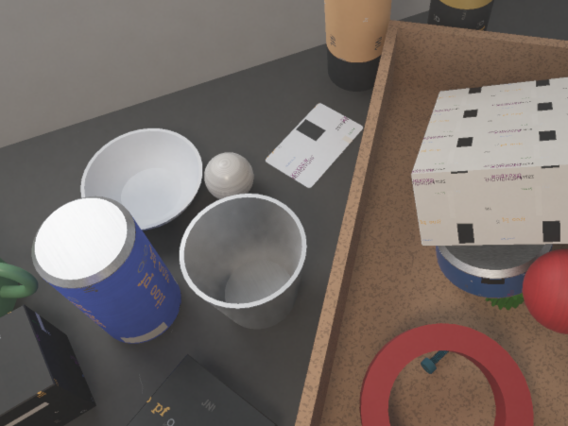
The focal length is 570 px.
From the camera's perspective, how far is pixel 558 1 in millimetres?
602

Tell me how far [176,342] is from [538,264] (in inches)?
10.89

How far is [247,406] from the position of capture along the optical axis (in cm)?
39.4

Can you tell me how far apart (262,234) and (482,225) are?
170 mm

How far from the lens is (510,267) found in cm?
38.5

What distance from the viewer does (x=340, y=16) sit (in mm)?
490

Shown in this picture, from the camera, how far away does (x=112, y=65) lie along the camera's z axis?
2.468ft

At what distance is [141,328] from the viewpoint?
428mm

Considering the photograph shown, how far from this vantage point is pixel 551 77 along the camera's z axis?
50.1 centimetres

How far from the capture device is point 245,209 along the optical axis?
1.400 feet

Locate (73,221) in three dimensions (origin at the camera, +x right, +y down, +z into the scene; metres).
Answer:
(-0.135, 0.006, 0.374)

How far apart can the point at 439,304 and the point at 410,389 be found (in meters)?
0.07

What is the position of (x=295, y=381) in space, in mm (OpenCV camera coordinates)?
(9, 127, 428)

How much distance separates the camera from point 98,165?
0.52 meters

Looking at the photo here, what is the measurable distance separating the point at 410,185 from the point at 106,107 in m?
0.49

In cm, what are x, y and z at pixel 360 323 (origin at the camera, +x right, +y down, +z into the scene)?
(6.0, 8.7, 44.2)
